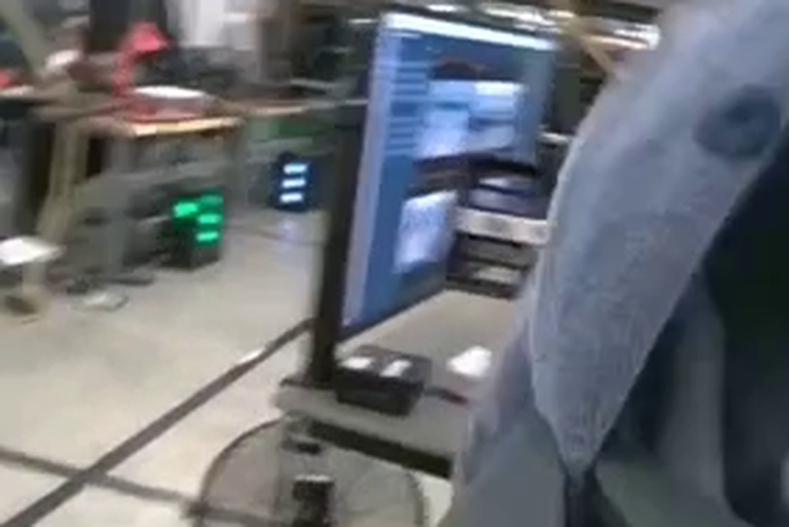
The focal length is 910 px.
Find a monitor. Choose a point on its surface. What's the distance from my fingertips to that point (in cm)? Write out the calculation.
Where the fingertips would meet: at (559, 451), depth ≈ 11.0 cm
Monitor: at (458, 73), depth ≈ 130.2 cm
Ahead = object depth − fingertip depth = 130.2 − 11.0 = 119.2 cm
Right of the fingertips ≈ -3.5 cm
Down from the fingertips ≈ -33.6 cm
Distance = √(ahead² + right² + down²) = √(119.2² + (-3.5)² + (-33.6)²) = 123.9 cm
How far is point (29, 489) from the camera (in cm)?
282.6
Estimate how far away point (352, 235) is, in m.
1.157
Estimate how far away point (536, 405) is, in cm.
10.6
